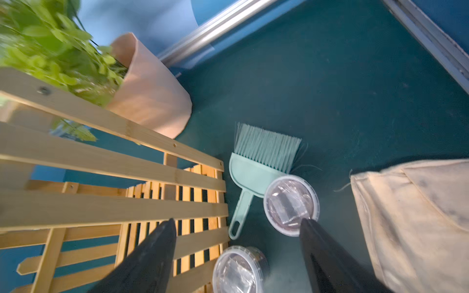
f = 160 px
> pointing line of jaws within 4.3 cm of the lid @ (290, 197)
Return a boolean.
False
> If the gripper moves 20 cm in the direction it points, is it still short of the lid @ (290, 197), or not? Return a boolean.
False
